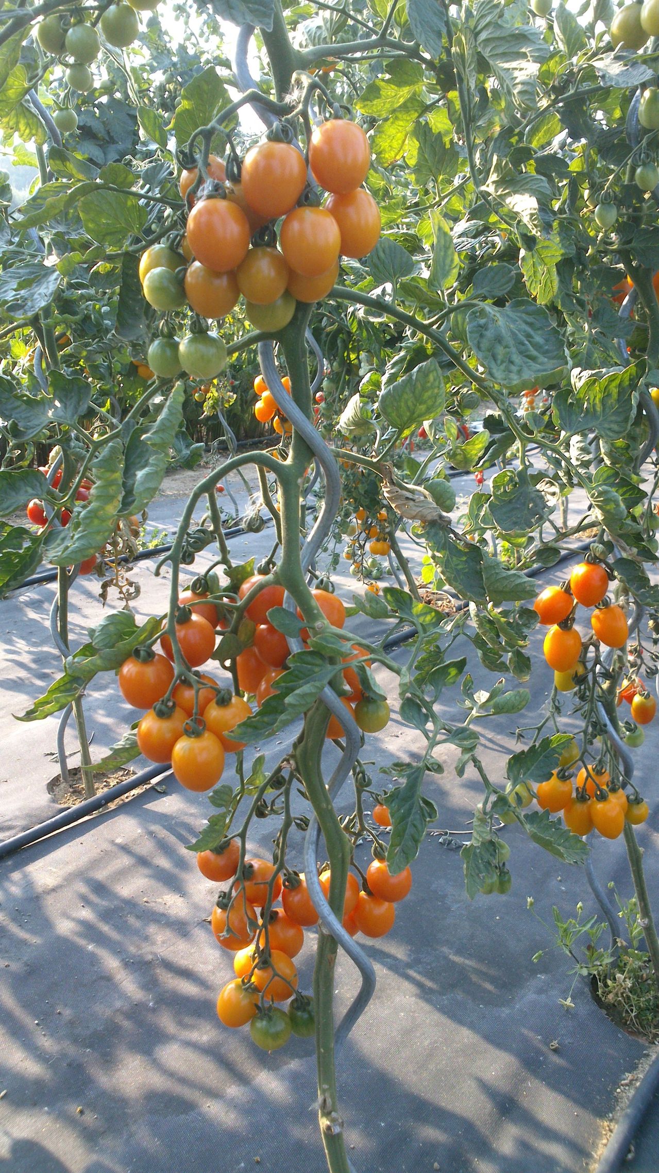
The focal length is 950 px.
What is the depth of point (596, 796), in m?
0.97
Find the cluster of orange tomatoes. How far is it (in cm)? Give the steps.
Location: (284, 935)
Opposite edges: (218, 1015), (373, 860)
Span in pixels = sqrt((373 - 218)**2 + (1015 - 860)**2) = 219 px
Real span ~ 16.0 cm
Depth = focal length * real span / span in pixels = 950 * 16.0 / 219 = 69.4 cm
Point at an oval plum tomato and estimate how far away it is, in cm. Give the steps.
Location: (273, 178)
Opposite edges: (268, 218), (277, 142)
Span in pixels = sqrt((277 - 268)**2 + (218 - 142)**2) = 77 px
Real span ~ 3.6 cm
Depth = focal length * real span / span in pixels = 950 * 3.6 / 77 = 44.4 cm
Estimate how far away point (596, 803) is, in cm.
96.5
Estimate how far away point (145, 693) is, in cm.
54.4
